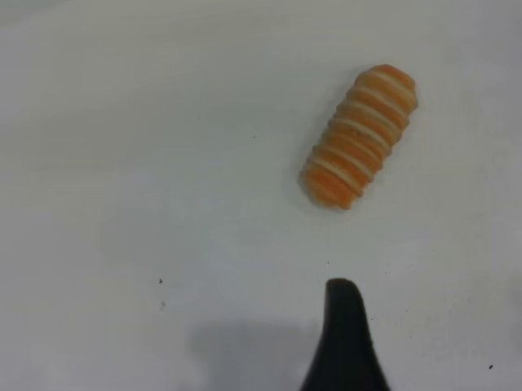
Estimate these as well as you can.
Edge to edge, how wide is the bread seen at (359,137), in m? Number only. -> 0.063
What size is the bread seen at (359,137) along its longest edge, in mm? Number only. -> 148
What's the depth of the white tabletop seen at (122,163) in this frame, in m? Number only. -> 0.486
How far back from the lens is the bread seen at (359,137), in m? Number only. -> 0.443
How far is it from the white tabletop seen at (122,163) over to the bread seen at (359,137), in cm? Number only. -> 22.7
